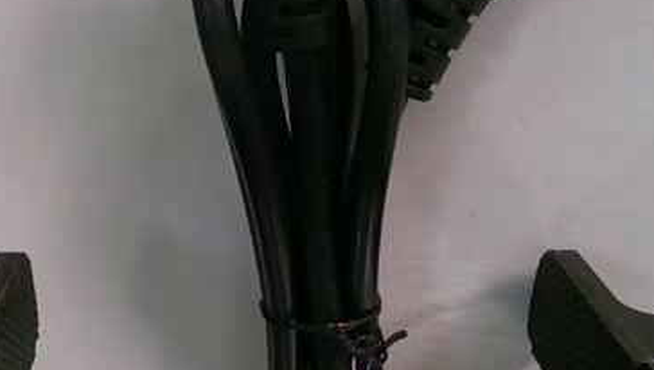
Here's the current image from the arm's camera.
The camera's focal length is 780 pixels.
Distance, the surface at (554, 272) to the surface at (622, 182)? In centimeters, please.
2.4

Can you measure the surface at (133, 369) to the surface at (451, 282)? In centimeters, please.
8.1

Straight-line distance, the surface at (132, 144) to the surface at (624, 245)? In centimeters, please.
10.5

Which sits further from the lens, the surface at (133, 369) or the surface at (345, 232)?
surface at (133, 369)

distance camera the surface at (622, 182)
In centimeters, please.
15.8

camera to the surface at (451, 282) distance pls
In centimeters, please.
16.9

Is the surface at (554, 272) less than 6.5 cm out from the lens? Answer yes or no.
no

The surface at (624, 245) — depth? In centimeters, please.
16.1

